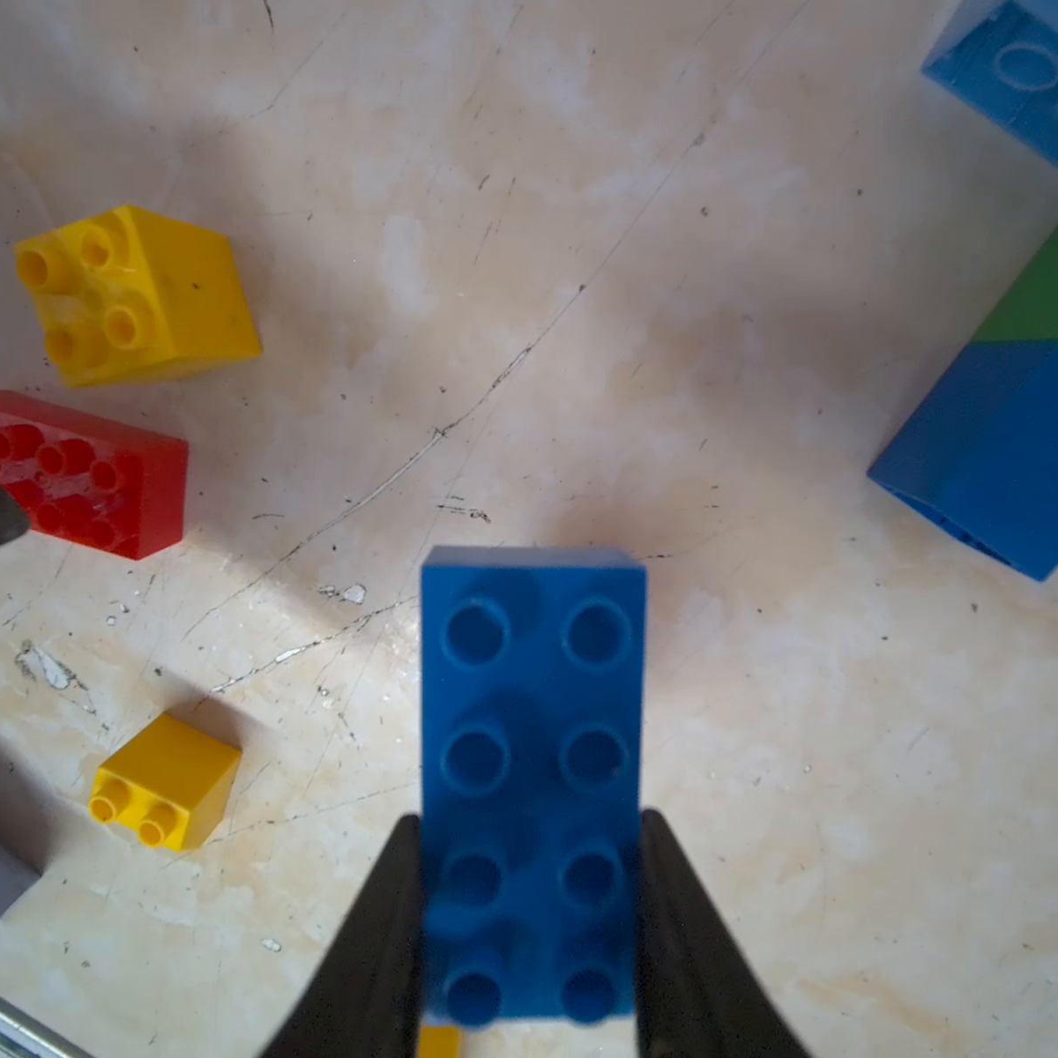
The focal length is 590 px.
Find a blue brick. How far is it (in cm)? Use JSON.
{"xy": [531, 614], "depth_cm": 8.1}
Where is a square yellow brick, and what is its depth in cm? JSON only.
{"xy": [130, 280], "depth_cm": 13.4}
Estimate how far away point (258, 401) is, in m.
0.18
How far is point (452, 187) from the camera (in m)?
0.16
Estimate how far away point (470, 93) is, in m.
0.15
